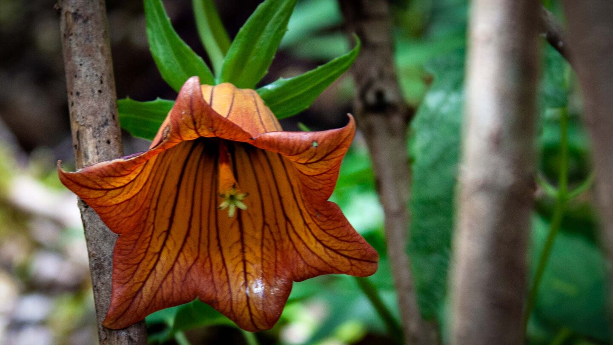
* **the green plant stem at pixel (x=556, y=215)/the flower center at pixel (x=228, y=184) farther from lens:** The green plant stem.
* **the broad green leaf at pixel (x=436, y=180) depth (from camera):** 14.7 centimetres.
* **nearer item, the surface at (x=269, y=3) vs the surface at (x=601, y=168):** The surface at (x=601, y=168).
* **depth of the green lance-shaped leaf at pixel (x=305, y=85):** 13.9 centimetres.
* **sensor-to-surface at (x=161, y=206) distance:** 13.5 centimetres.
